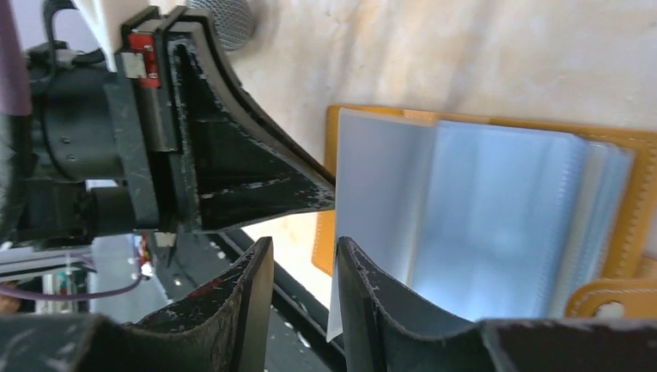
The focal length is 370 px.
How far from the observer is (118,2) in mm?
133

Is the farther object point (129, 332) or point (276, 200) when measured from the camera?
point (276, 200)

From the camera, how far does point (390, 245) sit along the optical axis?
0.179m

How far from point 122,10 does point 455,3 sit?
0.462 feet

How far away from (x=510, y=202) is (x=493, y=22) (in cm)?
7.7

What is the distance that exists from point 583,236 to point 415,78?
0.334 ft

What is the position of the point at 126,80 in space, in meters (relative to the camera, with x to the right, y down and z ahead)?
(-0.076, -0.040, 0.137)

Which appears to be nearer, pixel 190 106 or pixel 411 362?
pixel 411 362

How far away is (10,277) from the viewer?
0.645 m

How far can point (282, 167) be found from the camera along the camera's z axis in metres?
0.193

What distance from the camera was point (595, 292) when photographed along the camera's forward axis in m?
0.108

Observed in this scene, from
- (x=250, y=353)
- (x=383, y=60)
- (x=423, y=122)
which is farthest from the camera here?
(x=383, y=60)

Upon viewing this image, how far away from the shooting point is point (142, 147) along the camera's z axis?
0.152 meters

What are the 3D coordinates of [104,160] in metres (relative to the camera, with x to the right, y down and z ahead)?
(-0.100, -0.012, 0.161)

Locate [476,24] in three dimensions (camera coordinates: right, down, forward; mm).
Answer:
(65, -71, 165)

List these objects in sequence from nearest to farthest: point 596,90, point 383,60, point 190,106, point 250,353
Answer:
1. point 250,353
2. point 596,90
3. point 190,106
4. point 383,60

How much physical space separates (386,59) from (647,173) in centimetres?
12.4

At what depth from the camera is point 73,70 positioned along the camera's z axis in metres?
0.156

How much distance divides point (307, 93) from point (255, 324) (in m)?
0.181

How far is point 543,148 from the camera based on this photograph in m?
0.138

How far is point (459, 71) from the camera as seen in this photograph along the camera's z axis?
17.1 cm

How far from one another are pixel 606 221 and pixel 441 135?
6.8cm

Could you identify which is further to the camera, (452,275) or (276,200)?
(276,200)
